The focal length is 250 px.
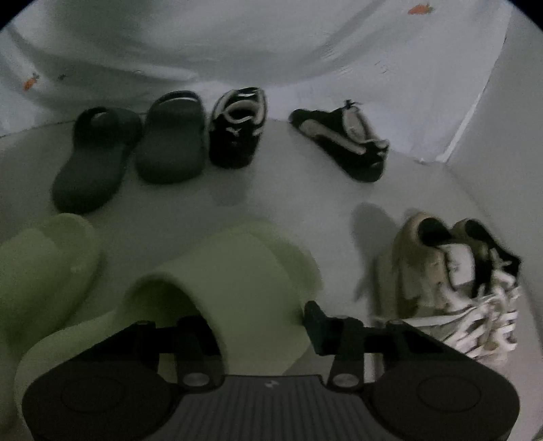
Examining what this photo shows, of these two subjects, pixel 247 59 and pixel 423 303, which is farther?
pixel 247 59

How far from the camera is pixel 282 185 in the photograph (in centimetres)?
34.0

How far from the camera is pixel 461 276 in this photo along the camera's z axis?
0.551 feet

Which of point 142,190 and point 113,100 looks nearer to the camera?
point 142,190

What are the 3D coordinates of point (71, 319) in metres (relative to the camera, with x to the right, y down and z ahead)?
(-0.180, 0.067, 0.166)

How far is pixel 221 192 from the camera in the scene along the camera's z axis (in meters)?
0.308

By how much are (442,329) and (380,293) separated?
0.095 meters

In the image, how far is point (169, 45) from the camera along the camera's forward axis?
349mm

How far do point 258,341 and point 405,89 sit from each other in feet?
1.997

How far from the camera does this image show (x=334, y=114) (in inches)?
14.82

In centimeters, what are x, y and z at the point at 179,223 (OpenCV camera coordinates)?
(-10.2, -2.3, 26.3)

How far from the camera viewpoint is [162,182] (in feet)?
0.963

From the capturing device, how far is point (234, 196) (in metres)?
0.306

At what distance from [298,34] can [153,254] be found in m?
0.472

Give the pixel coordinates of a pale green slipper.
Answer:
(237,271)

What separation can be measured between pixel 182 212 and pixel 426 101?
58.3 centimetres

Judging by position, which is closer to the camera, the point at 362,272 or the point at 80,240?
the point at 80,240

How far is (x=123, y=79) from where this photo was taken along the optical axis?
38.0 cm
